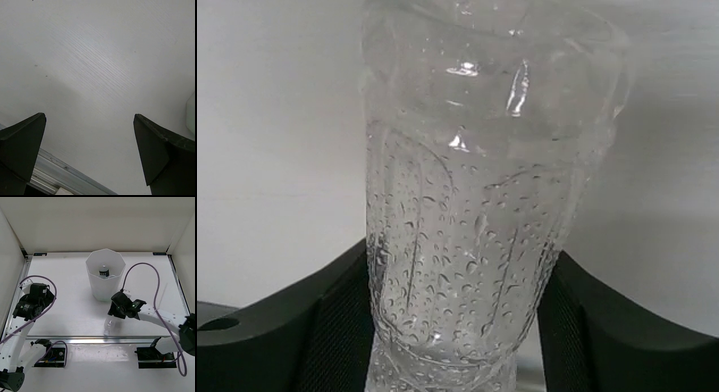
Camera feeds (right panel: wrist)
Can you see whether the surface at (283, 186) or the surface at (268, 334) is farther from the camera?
The surface at (283, 186)
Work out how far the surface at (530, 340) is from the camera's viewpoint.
Approx. 23.3cm
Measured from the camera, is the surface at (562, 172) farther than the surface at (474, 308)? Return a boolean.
True
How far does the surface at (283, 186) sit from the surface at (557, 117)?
Approx. 16.6cm
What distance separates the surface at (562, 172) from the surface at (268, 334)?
Approx. 13.3cm
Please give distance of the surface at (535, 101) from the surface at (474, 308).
Approx. 8.9cm
